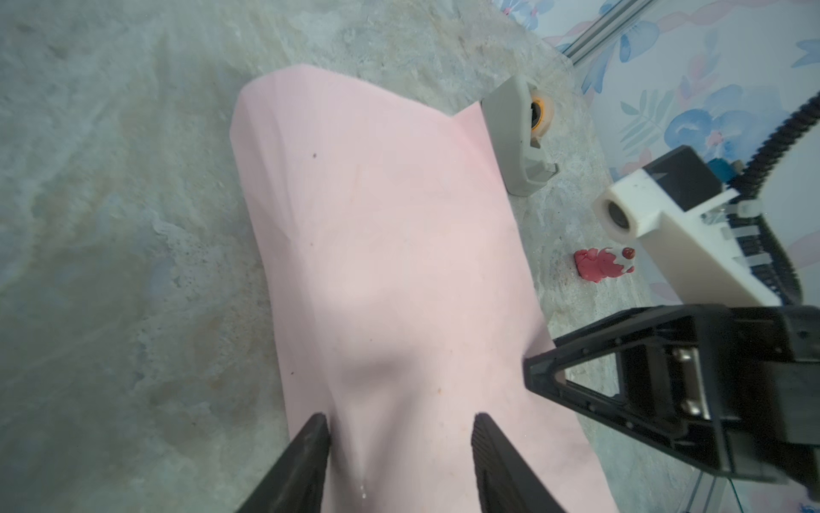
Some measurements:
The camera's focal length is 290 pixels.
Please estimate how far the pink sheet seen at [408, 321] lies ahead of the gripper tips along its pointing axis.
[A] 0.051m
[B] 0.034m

B

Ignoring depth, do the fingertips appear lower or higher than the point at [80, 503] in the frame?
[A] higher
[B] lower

A

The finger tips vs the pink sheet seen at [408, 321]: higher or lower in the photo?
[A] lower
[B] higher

A

